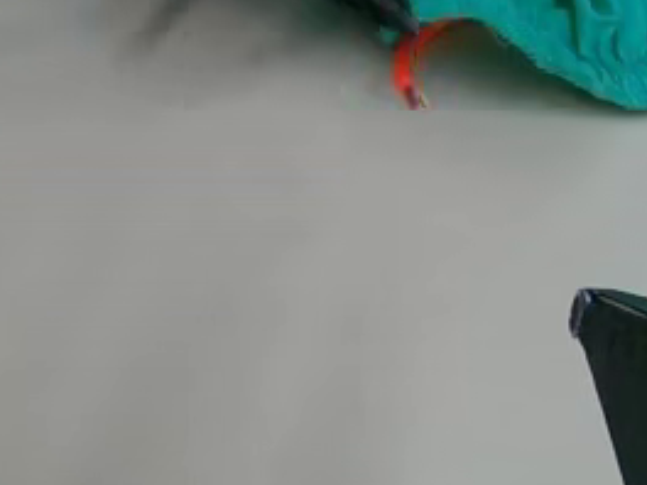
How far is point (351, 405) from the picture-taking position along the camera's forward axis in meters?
0.236

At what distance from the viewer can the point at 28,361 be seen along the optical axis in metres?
0.237

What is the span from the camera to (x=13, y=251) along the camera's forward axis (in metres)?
0.268

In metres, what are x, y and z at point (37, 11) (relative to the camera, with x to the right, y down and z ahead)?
(-0.111, -0.091, 0.366)

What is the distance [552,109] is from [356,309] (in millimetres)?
125

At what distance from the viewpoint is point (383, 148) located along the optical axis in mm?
319

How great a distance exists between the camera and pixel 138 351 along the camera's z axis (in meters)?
0.243

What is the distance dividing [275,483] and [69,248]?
95mm

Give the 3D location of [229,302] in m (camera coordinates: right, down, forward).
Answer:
(-0.025, 0.016, 0.258)

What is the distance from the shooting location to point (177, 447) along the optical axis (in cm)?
22.4

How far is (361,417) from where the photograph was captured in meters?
0.234

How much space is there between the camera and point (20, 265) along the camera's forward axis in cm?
26.3

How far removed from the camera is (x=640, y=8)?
36.4cm

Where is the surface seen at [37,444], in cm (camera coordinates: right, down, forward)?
(-6.7, 4.8, 22.1)
